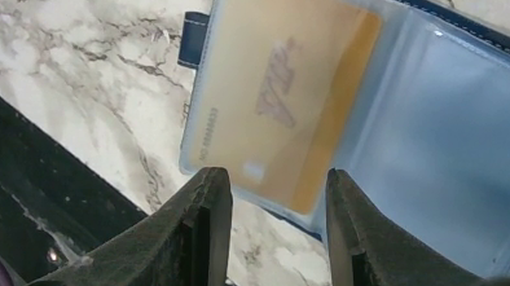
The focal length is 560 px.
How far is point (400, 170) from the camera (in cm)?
18.8
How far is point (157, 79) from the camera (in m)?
0.270
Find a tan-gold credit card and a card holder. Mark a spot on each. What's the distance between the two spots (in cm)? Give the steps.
Tan-gold credit card: at (290, 35), depth ≈ 19.2 cm
Card holder: at (500, 187), depth ≈ 16.9 cm
Gap in the image plane ≈ 8.0 cm
Depth gap = 19.2 − 16.9 = 2.3 cm
Distance = √(gap in the image plane² + depth gap²) = √(8.0² + 2.3²) = 8.3 cm
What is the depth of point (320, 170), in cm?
20.9
